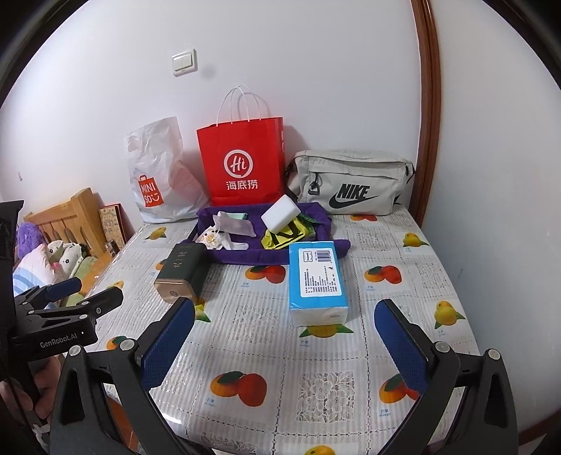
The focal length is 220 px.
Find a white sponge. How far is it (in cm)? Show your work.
Pixel: (281, 214)
Opposite edges: (266, 226), (294, 202)
Apparent span = sqrt((294 - 266)^2 + (226 - 202)^2) = 37 px
Actual span ≈ 8.4 cm
Depth = focal length * actual span / apparent span = 220 * 8.4 / 37 = 49.9 cm
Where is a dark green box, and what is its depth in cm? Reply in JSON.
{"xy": [182, 271], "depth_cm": 36.8}
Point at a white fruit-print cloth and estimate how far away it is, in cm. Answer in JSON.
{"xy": [217, 238], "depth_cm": 49.7}
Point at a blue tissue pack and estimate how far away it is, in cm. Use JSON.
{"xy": [317, 280], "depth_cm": 34.4}
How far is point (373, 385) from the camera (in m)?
0.237
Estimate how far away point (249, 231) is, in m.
0.545
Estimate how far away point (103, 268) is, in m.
0.714
